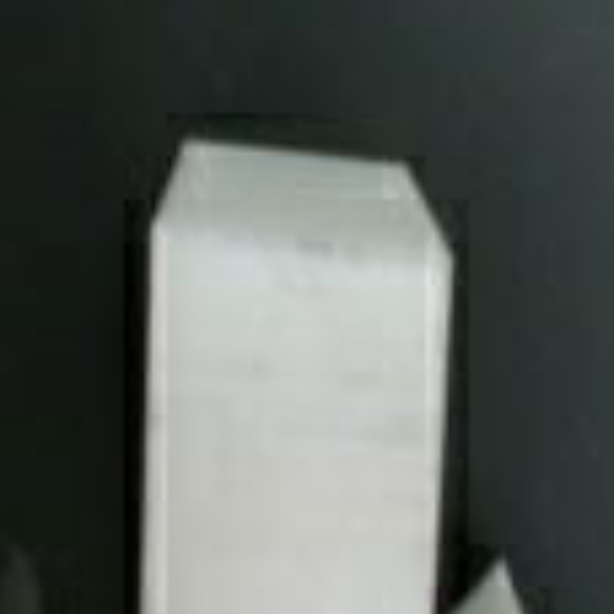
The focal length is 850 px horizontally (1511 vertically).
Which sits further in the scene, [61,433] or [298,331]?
[61,433]

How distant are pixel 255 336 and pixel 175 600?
1.9cm

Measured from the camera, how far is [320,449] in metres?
0.09

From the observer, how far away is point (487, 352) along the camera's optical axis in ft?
0.40

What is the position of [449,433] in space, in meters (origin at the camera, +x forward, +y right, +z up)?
(0.123, 0.021, -0.010)

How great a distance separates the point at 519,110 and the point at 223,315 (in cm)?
5.0

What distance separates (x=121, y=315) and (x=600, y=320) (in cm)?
6.8

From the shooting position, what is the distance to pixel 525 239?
4.69 inches

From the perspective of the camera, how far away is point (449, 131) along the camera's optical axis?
0.12 metres

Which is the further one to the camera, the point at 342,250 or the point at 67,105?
the point at 67,105

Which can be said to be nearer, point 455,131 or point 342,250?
point 342,250

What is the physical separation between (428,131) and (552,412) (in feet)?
0.10

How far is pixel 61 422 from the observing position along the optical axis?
0.395 ft

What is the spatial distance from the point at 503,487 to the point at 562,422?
0.033 feet

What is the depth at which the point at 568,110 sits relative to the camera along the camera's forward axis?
0.12 metres

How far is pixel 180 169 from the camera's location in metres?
0.11

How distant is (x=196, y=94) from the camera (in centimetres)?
11.5

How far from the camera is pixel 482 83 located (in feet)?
0.38

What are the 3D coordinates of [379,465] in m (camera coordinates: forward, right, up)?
(0.091, 0.008, -0.009)

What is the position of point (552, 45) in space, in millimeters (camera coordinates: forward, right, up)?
(115, 34, 20)
